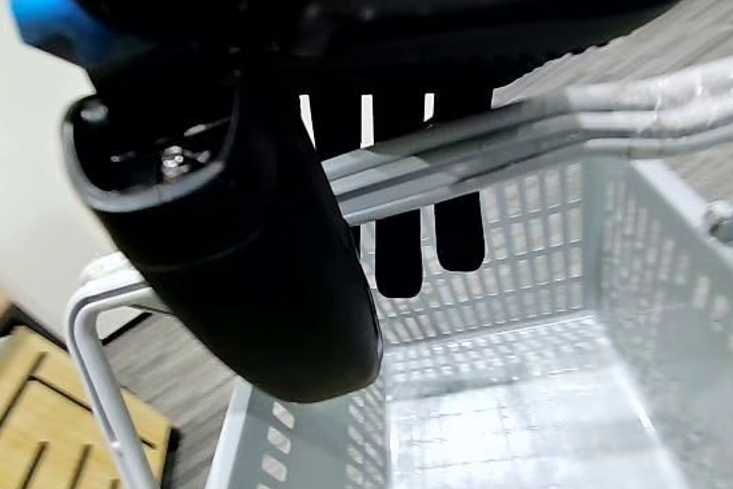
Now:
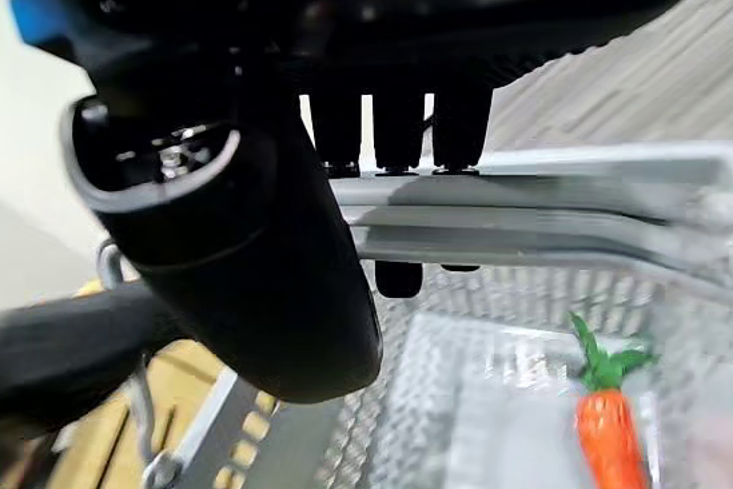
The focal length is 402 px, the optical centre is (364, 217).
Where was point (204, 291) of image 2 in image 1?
on the gripper
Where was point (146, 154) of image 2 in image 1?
on the gripper
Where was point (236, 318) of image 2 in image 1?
on the gripper
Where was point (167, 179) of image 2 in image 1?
on the gripper
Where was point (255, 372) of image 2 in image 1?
on the gripper
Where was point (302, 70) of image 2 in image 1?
on the gripper
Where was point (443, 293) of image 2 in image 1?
hidden
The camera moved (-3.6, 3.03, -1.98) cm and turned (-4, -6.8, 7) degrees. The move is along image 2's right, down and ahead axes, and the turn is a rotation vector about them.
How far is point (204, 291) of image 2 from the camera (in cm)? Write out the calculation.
Match in image 1: it moves with the camera, so can't triangulate
Depth by eye ≈ 6.4 cm
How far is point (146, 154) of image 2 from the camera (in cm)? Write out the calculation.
Match in image 1: it moves with the camera, so can't triangulate
Depth by eye ≈ 6.2 cm
